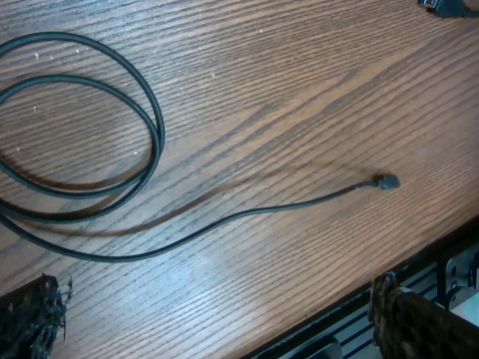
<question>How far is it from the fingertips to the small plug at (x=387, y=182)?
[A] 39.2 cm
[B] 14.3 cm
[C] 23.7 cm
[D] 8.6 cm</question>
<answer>C</answer>
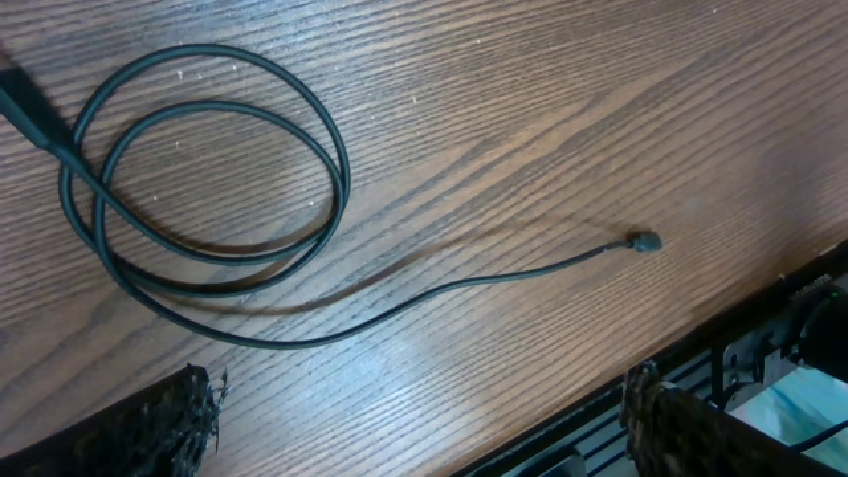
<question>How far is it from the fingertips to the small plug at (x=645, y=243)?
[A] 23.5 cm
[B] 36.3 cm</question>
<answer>A</answer>
